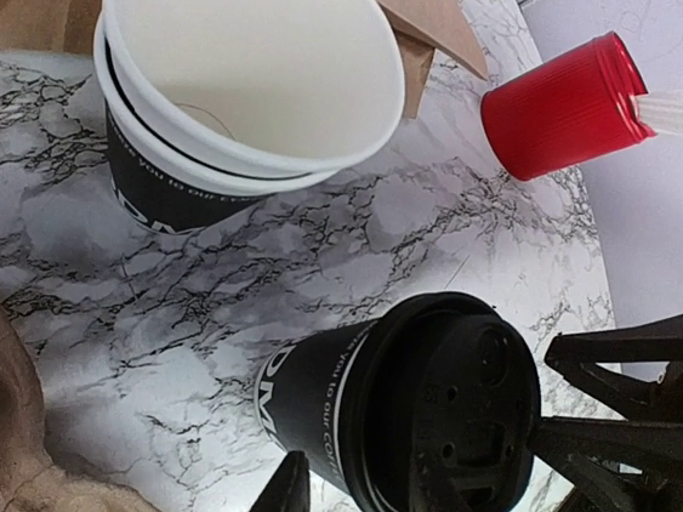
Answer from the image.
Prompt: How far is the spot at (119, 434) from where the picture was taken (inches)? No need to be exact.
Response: The depth of the spot at (119, 434) is 6 in.

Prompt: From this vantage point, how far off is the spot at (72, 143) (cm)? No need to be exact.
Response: The estimated depth of the spot at (72, 143) from the camera is 17 cm.

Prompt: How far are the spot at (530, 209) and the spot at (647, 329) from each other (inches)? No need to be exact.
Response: The spot at (530, 209) and the spot at (647, 329) are 12 in apart.

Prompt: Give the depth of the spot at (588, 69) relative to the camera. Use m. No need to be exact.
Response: The spot at (588, 69) sits 0.28 m from the camera.

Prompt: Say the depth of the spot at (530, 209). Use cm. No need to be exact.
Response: From the lens, the spot at (530, 209) is about 40 cm away.

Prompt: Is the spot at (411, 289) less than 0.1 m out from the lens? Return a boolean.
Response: False

